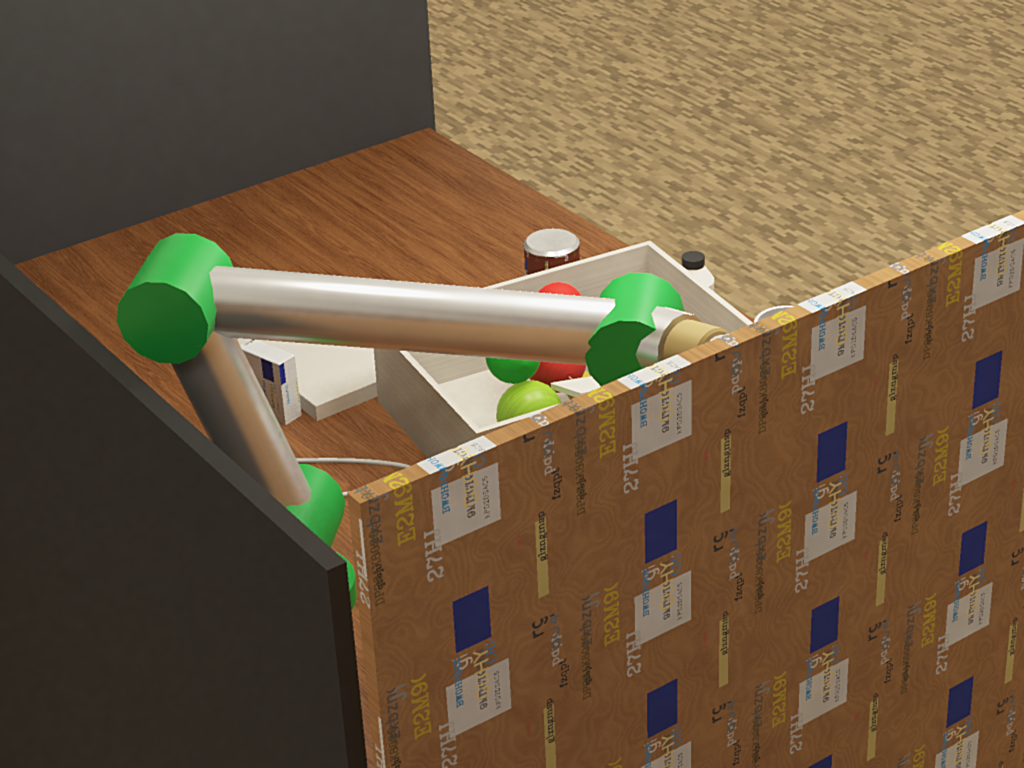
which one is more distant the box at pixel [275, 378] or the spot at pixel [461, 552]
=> the box at pixel [275, 378]
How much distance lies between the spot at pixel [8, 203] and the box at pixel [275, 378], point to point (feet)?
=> 2.0 ft
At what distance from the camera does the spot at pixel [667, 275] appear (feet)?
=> 9.2 ft
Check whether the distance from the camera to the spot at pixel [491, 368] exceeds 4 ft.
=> yes
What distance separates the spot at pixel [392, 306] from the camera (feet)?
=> 7.3 ft
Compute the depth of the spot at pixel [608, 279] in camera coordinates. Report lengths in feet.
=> 9.3 ft
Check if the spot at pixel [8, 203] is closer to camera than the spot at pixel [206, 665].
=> no
